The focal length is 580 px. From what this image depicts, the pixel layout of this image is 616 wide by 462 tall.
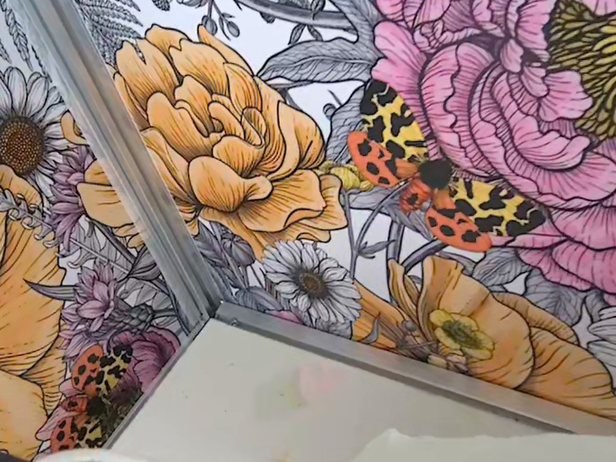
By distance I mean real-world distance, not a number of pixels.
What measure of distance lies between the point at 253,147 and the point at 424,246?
0.179m

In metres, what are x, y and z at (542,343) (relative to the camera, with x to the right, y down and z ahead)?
(0.194, 0.092, 0.522)

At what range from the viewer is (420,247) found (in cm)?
52.6

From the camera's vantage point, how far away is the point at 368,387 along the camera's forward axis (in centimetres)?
60.4

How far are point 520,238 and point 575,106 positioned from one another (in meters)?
0.112

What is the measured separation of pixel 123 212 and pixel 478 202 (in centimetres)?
41.0

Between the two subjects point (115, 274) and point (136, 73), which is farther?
point (115, 274)

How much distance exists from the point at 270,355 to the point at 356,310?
11.3 centimetres

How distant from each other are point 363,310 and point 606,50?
1.133 feet

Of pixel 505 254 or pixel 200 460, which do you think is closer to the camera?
pixel 505 254

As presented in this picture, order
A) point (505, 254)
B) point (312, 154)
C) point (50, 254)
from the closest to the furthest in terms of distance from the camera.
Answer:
1. point (505, 254)
2. point (312, 154)
3. point (50, 254)

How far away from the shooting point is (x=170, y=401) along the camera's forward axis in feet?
2.161

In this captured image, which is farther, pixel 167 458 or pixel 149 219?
pixel 149 219

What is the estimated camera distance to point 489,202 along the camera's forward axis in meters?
0.457

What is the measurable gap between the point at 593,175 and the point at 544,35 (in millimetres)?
93

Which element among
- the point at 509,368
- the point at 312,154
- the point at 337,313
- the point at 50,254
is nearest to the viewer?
the point at 312,154

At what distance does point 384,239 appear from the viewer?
54.6 cm

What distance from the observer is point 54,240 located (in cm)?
60.6

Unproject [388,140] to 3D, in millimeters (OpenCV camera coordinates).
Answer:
(58, -63, 470)

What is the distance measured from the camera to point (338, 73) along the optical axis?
0.455 metres

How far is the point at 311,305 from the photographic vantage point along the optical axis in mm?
687

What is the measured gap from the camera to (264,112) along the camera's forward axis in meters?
0.522

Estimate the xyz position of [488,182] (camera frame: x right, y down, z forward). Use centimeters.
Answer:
(12.6, -3.0, 44.8)
